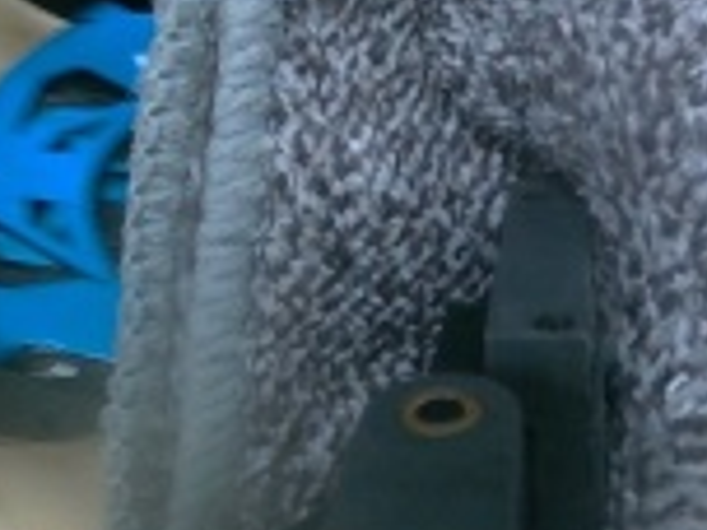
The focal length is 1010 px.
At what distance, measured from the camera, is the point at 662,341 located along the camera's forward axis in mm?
74

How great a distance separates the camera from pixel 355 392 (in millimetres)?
86

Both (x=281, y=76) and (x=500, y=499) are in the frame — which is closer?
(x=500, y=499)

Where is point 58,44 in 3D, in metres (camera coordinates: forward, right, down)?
(0.182, -0.048, -0.037)

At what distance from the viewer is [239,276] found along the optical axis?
8.5cm

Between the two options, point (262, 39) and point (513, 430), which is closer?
point (513, 430)

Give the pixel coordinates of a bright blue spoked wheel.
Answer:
[44,211]

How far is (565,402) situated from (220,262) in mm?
32

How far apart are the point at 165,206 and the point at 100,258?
7.9cm

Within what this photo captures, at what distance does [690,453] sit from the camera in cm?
7.1

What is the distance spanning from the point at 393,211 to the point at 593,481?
29 millimetres

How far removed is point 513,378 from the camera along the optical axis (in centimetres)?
6.8

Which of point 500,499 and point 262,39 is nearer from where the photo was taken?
point 500,499

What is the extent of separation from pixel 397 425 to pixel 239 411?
2.2cm

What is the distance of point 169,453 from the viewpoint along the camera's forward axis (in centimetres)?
9.0

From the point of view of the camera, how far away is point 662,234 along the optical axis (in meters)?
0.075

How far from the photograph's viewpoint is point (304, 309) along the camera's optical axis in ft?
0.279

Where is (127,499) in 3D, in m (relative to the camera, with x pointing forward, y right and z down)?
(0.093, -0.018, 0.019)
